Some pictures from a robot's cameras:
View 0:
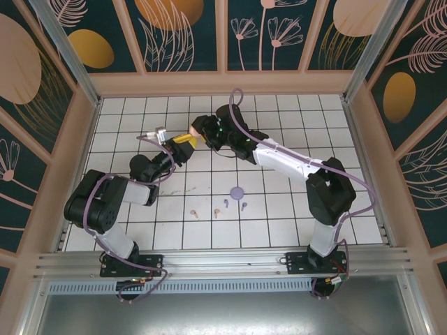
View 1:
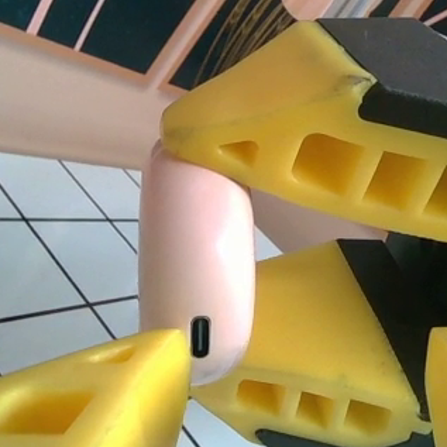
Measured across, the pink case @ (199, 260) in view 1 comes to 2.0 cm.
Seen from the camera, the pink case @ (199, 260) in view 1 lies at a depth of 9.1 cm.
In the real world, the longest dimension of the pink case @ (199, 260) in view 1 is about 3.8 cm.
